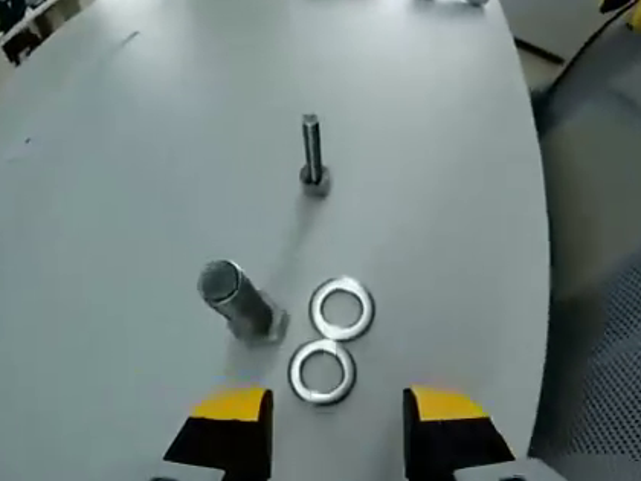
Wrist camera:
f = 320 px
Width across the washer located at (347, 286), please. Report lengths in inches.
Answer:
about 1.4 inches
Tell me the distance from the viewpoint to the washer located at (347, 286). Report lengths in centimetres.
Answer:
about 18.4 centimetres
